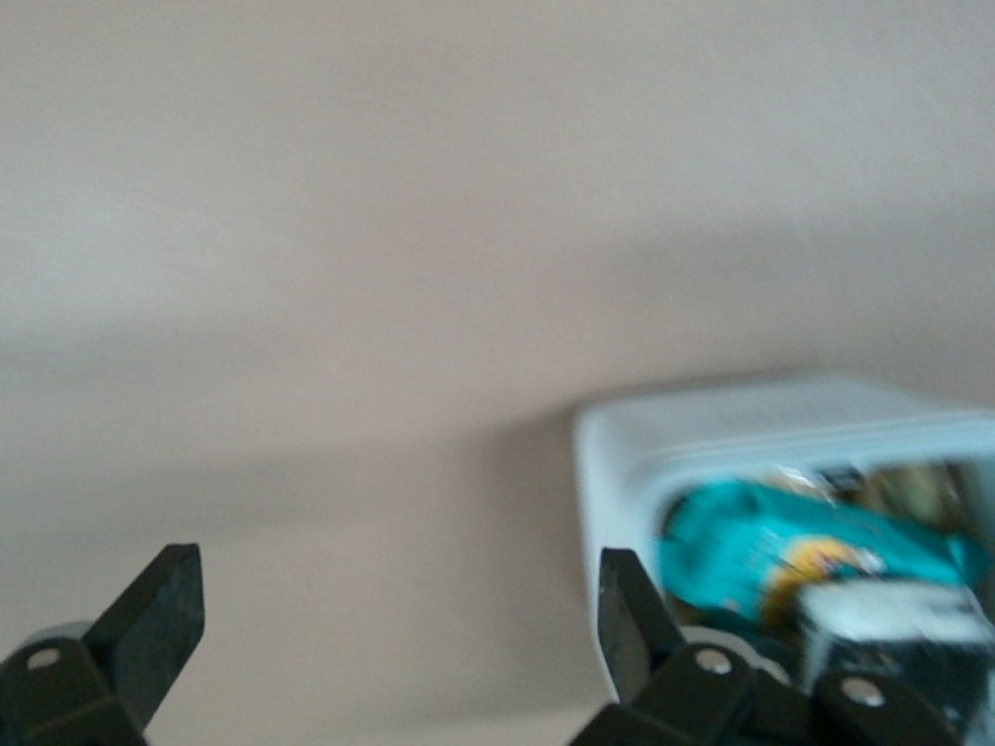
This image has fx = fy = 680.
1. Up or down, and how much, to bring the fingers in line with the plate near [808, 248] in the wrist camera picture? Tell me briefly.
The camera can't see the plate from here.
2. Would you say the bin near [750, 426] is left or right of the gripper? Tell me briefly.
I'd say right.
